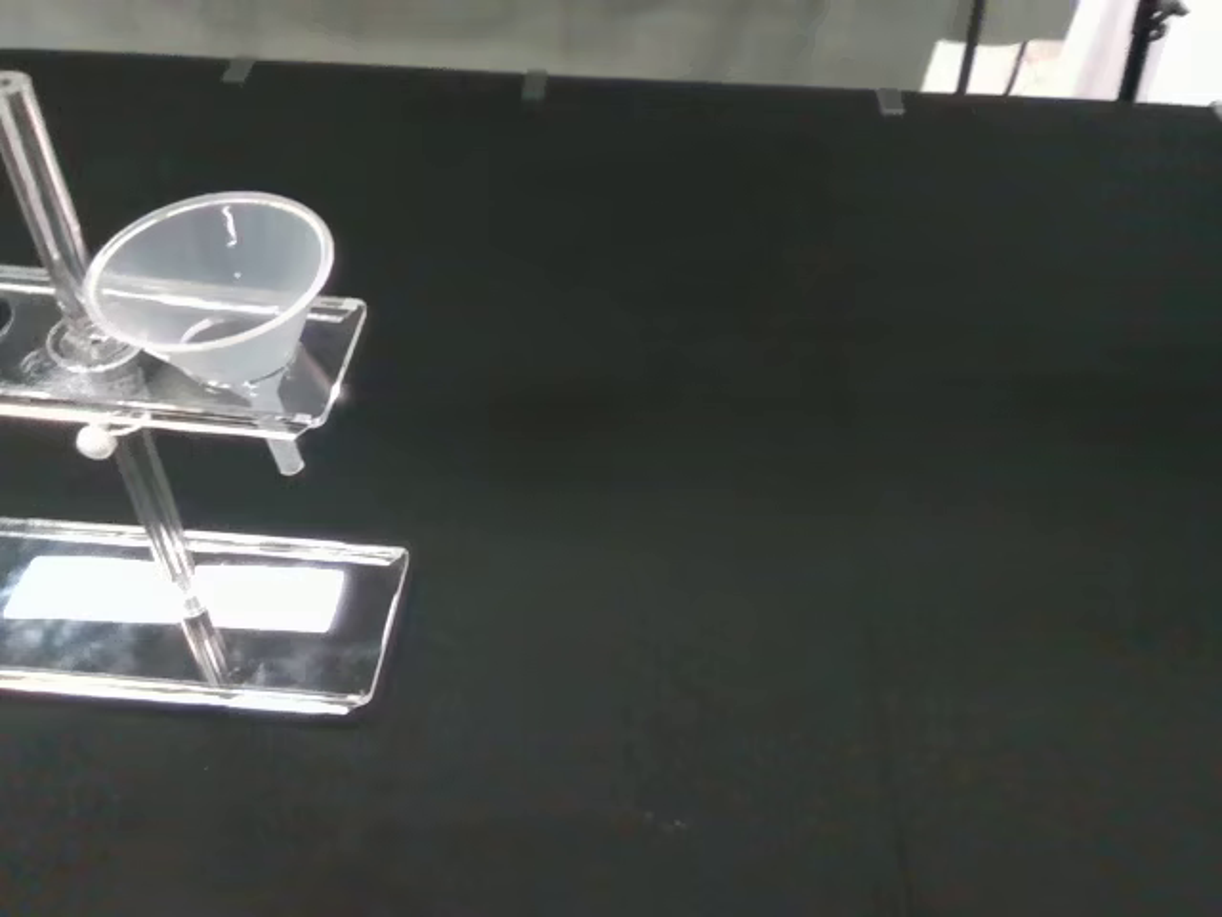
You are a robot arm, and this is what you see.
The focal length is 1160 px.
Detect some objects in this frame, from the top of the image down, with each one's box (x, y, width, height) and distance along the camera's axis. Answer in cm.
- clear acrylic stand: [0, 73, 409, 641], 58.5 cm
- clear plastic funnel: [84, 193, 250, 193], 45.5 cm

